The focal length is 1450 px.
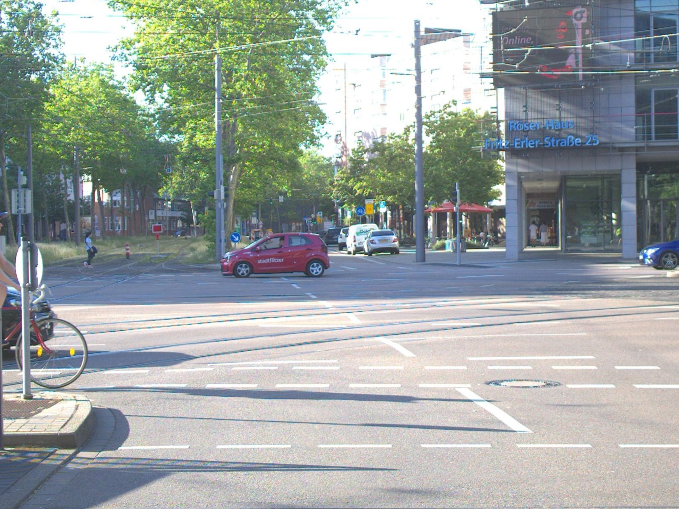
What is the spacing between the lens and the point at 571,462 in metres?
9.57

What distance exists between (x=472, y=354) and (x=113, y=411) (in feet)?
21.4

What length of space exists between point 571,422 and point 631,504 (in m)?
3.50

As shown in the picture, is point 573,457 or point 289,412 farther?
point 289,412

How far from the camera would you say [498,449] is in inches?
404

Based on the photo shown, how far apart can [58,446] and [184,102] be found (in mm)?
69170

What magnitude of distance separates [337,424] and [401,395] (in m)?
2.20

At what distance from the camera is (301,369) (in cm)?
1611

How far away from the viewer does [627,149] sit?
206 feet

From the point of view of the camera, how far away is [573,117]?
62.5m

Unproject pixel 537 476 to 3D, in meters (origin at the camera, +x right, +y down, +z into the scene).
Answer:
(1.25, 1.39, 9.14)

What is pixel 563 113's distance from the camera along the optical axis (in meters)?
63.8

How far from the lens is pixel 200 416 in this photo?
12.0 metres

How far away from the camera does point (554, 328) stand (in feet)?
71.4

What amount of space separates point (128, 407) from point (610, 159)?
172 ft

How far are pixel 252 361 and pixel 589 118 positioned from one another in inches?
1891

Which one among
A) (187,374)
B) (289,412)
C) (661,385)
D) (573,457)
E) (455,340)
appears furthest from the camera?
(455,340)

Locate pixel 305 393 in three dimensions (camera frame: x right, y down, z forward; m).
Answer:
(-0.32, 1.31, 13.73)

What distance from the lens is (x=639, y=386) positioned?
14374 millimetres

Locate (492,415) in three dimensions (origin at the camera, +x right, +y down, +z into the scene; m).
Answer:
(1.27, 1.32, 12.05)

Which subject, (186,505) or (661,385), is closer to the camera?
(186,505)

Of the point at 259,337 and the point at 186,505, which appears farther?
the point at 259,337

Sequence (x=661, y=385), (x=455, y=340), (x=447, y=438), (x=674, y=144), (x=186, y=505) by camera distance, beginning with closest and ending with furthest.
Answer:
(x=186, y=505), (x=447, y=438), (x=661, y=385), (x=455, y=340), (x=674, y=144)
